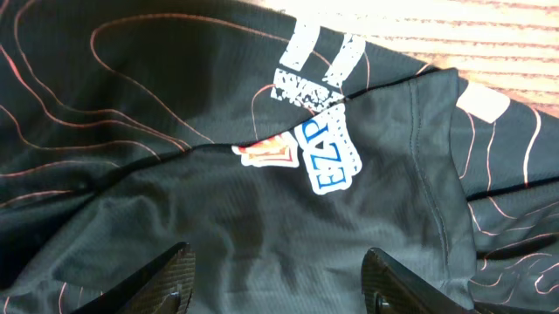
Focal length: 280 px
camera depth of the garment at pixel column 150, row 84: 4.5 inches.
fingertip line-up move for the garment at pixel column 150, row 84: Left 2.0 inches; up 1.9 inches.
